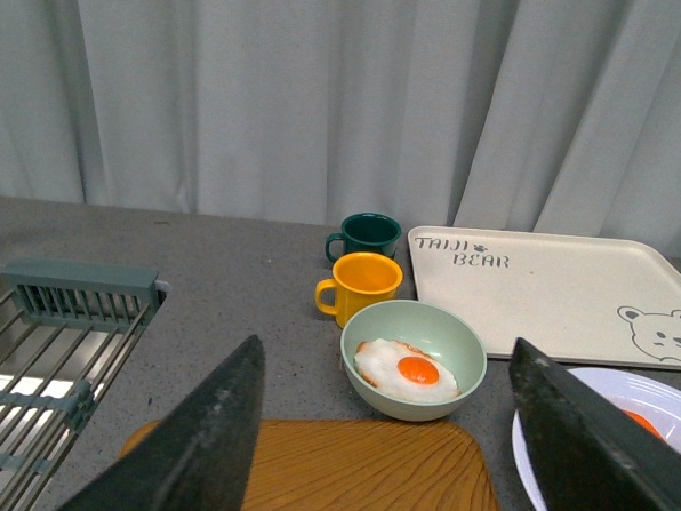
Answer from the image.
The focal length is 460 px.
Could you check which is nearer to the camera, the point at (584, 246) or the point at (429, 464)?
the point at (429, 464)

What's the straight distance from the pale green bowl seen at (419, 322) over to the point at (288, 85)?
~14.4 in

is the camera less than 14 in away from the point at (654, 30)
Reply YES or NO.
NO

